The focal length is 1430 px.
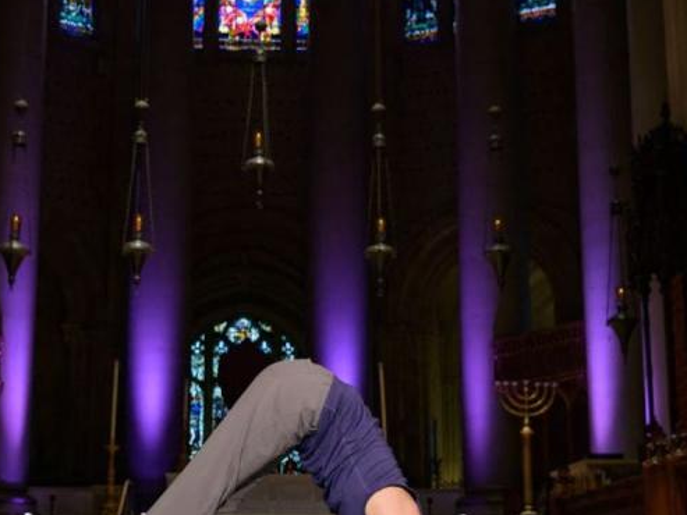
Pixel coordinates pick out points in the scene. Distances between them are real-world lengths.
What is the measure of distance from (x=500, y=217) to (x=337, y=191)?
2.77m

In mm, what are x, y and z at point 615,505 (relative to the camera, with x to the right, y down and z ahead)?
(2311, 2117, 12240)

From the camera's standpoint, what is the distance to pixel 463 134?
2152 centimetres

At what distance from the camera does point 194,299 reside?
90.3 feet

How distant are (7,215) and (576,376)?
331 inches

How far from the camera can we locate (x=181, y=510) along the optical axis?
3.43 meters

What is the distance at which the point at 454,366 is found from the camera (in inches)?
1052

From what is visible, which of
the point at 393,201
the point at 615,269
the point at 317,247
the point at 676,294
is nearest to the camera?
the point at 676,294

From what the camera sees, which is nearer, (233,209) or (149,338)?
(149,338)

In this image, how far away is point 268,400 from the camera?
11.2ft

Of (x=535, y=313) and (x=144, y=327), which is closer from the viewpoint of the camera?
(x=144, y=327)

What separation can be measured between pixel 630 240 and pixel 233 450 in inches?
454

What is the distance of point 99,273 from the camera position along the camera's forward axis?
2559cm

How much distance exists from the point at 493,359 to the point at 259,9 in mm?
10046

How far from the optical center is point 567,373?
66.2ft

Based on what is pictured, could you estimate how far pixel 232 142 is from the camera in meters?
26.8

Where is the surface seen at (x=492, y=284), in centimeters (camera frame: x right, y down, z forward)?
(218, 40, 2101)

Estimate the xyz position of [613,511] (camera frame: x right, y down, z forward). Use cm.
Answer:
(231, 217, 1229)

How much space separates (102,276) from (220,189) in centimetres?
287

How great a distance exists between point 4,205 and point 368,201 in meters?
6.39

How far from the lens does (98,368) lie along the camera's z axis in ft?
83.0

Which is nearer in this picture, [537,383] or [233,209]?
[537,383]

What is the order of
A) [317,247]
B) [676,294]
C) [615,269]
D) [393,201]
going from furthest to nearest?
[393,201]
[317,247]
[615,269]
[676,294]
